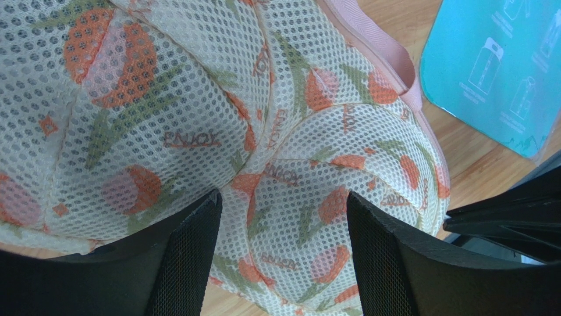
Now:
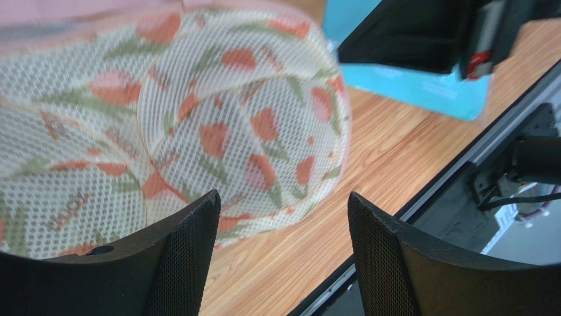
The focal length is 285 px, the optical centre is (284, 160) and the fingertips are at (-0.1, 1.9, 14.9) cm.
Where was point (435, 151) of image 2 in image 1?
[490, 184]
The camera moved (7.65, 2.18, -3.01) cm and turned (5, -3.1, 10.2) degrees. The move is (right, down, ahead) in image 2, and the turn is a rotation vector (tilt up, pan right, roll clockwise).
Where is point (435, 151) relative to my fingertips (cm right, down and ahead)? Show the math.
Same point in image 1: (490, 184)
Lens distortion: small
Without the rotation = (490, 184) rotated by (-5, 3.1, -10.2) degrees = (519, 170)
Shift in x = 519 - 435 = 84 px
Pixels from centre = 519 - 284 = 235 px
Depth = (focal length * move right - pixels from centre * move ahead) / shift = (285 * 7.65 - 235 * (-3.01)) / 84 = (2180.25 - (-707.35)) / 84 = 2887.6 / 84 = 34.4 cm
Right of the camera ~ 18.4 cm
Down from the camera ~ -1.2 cm
From the fingertips = (right, down, depth) - fingertips = (18.4, -1.2, 34.4) - (-0.1, 1.9, 14.9) = (18.5, -3.1, 19.5) cm
Would the fingertips close on that exact spot? no
